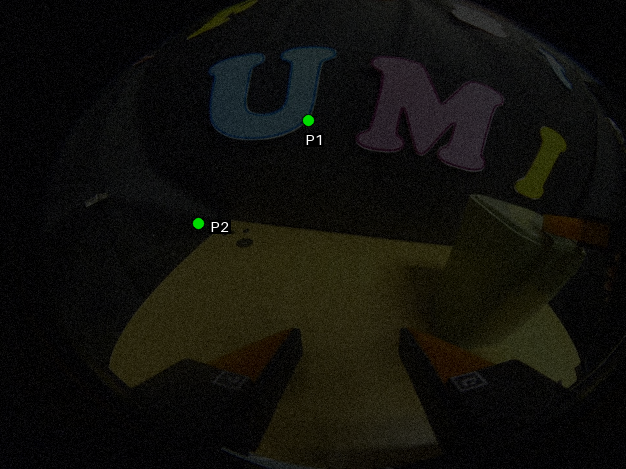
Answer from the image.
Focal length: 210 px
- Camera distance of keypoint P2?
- 700 mm.
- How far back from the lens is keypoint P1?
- 439 mm.
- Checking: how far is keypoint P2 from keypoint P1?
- 550 mm.
